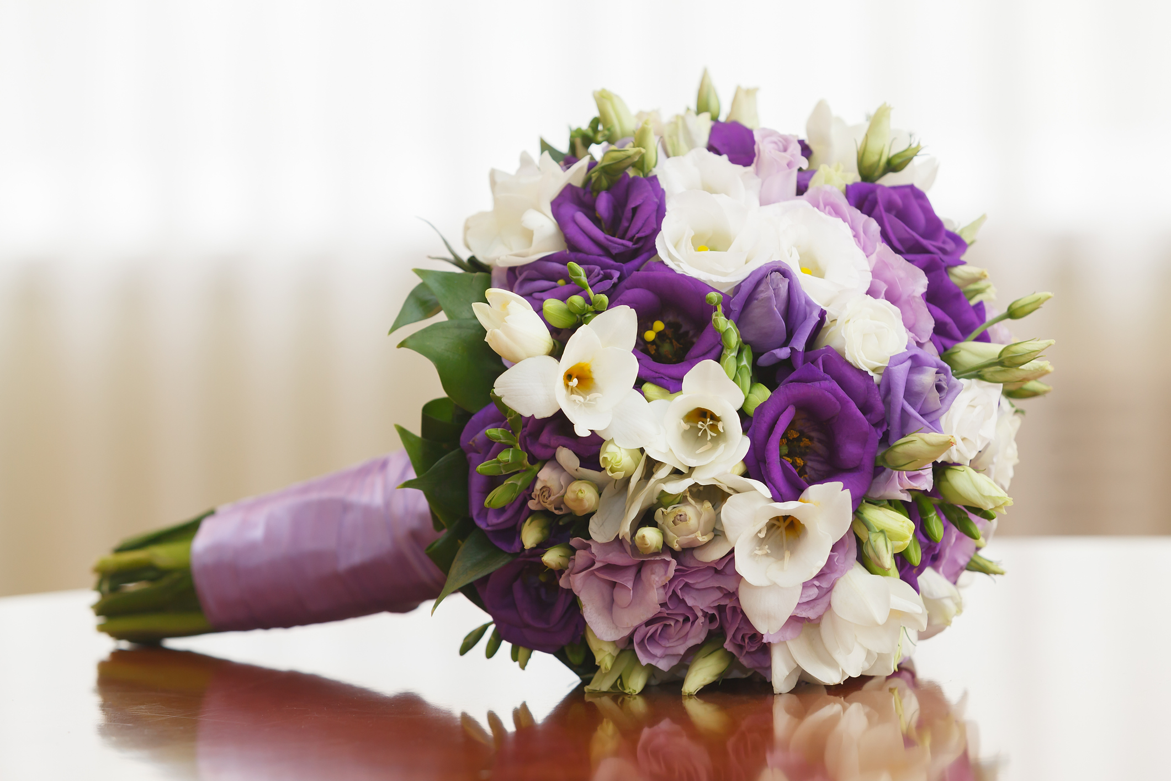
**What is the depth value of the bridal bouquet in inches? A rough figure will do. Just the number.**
17

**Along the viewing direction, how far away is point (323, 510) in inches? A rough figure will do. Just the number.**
24

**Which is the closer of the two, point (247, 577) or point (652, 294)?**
point (652, 294)

